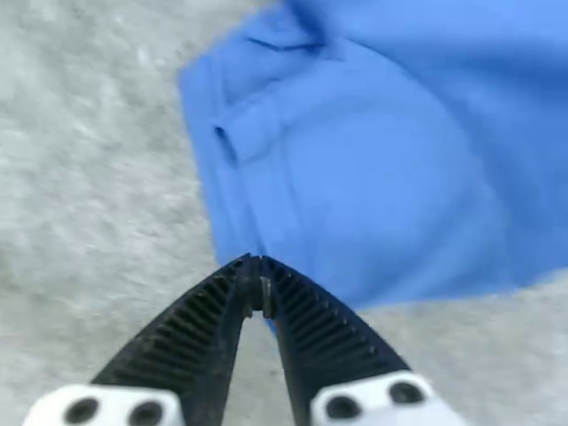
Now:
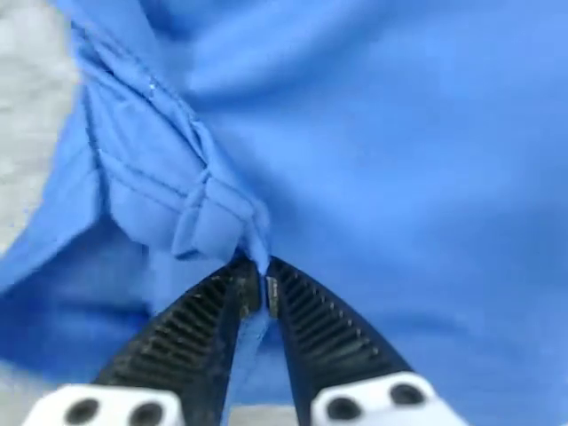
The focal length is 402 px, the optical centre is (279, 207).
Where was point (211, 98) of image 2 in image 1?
out of view
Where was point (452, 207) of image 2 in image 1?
out of view
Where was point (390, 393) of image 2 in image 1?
on the gripper
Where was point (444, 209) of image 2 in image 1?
out of view
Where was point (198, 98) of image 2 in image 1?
out of view
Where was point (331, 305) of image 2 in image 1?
on the gripper
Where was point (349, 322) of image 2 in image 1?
on the gripper
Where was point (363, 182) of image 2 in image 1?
out of view
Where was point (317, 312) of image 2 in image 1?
on the gripper
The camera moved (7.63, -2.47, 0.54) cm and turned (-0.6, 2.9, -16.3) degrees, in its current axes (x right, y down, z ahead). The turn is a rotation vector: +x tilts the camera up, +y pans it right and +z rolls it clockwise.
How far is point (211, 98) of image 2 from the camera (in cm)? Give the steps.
In image 1: out of view, so can't triangulate
Estimated depth ≈ 12.1 cm
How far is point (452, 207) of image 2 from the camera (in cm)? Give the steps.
In image 1: out of view, so can't triangulate
Estimated depth ≈ 12.8 cm
